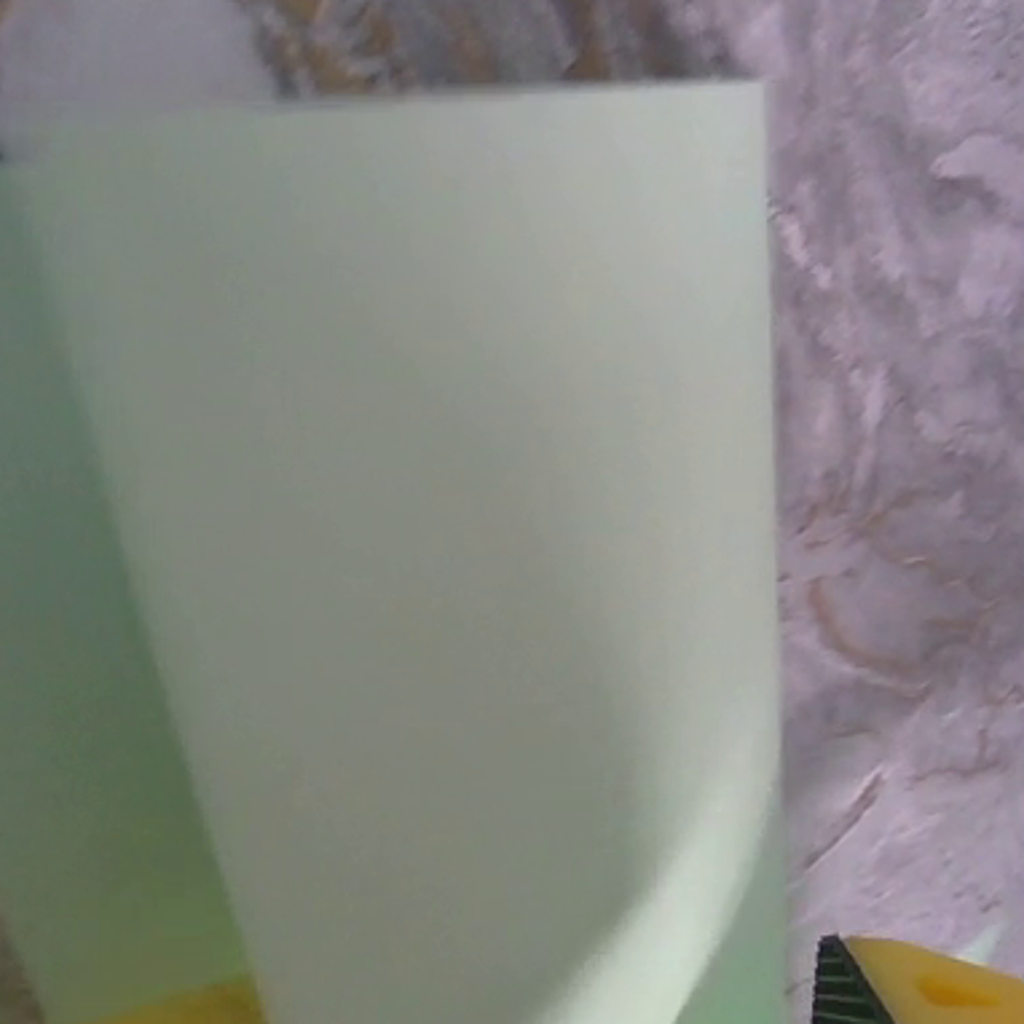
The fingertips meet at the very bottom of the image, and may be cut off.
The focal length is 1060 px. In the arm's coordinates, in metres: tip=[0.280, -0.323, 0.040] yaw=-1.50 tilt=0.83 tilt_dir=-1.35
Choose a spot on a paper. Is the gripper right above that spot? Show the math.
Paper: at (422, 363)
Spot straight below the gripper: (435, 879)
Offset right in the picture: about 0.000 m
Offset up in the picture: about 0.053 m
Picture right, in the arm's axes = (cos(yaw), sin(yaw)) = (cos(-1.50), sin(-1.50)) = (0.071, -0.997)
Picture up, in the arm's axes = (-sin(yaw), cos(yaw)) = (0.997, 0.071)
Move = offset right * picture right + offset up * picture up = 0.000 * (0.071, -0.997) + 0.053 * (0.997, 0.071) = (0.053, 0.004) m
Goal = tip + move = (0.280, -0.323) + (0.053, 0.004) = (0.333, -0.319) m
Length of the move = sqrt(0.053^2 + 0.004^2) = 0.053 m
Lined up (within 0.02 m)? 0.053 >= 0.02, so no
